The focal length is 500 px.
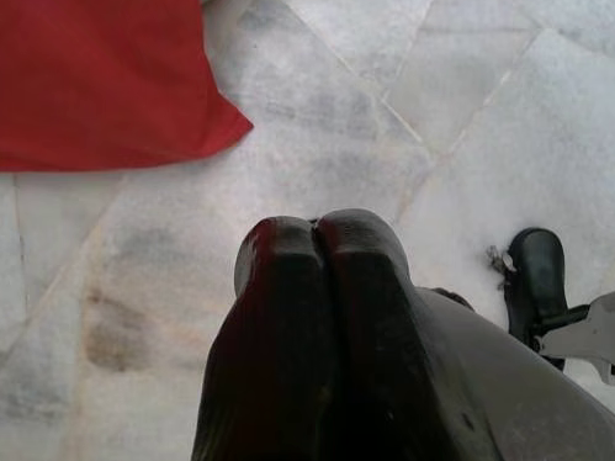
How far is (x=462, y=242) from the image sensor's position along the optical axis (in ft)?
2.115

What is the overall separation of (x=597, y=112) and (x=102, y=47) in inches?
23.26

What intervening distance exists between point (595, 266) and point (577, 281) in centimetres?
3.0

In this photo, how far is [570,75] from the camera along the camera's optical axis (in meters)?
0.631

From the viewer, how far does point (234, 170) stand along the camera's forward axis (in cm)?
62.5

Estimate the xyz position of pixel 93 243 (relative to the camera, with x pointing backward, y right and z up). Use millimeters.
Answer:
(-630, -282, -17)

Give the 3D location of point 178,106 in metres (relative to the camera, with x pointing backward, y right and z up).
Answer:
(-0.482, -0.131, 0.125)

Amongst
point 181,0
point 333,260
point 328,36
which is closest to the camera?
point 333,260

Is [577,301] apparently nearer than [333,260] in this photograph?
No

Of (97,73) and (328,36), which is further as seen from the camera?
(328,36)

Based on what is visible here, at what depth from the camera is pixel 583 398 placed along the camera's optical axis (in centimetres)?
10.5

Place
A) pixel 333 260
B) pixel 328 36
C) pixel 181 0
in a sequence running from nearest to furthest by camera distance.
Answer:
pixel 333 260, pixel 181 0, pixel 328 36

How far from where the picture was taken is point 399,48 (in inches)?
24.40

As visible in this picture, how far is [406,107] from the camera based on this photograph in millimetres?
626

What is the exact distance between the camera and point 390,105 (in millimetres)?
625

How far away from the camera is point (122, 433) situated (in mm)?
658

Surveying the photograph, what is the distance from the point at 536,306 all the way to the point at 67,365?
1.987ft

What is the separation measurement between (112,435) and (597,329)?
59.6cm

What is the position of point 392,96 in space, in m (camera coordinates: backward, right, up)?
(-0.624, 0.106, 0.170)

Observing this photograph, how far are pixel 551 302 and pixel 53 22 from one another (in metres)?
0.604

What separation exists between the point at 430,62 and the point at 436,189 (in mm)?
161

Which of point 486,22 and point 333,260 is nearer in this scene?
point 333,260

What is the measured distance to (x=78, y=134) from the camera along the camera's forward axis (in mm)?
483
